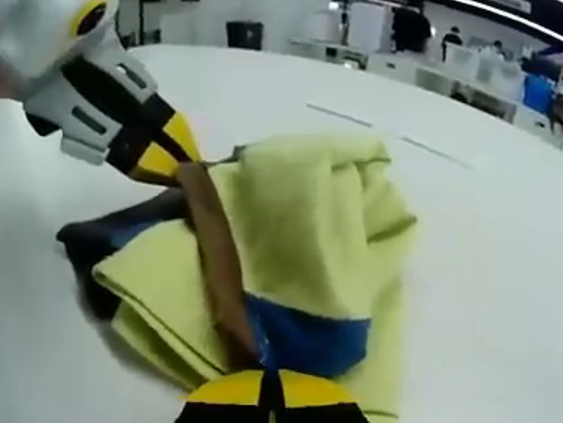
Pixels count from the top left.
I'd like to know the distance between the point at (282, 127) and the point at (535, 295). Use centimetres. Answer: 34.6 cm
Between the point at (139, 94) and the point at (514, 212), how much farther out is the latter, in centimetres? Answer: 10.1 cm
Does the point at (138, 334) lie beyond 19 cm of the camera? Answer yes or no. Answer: no
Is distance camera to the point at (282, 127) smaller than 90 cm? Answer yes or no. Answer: yes
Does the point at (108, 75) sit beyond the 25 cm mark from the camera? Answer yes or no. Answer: no
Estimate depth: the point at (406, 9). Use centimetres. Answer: 333.4 cm
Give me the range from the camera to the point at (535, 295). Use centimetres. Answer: 18.4 cm
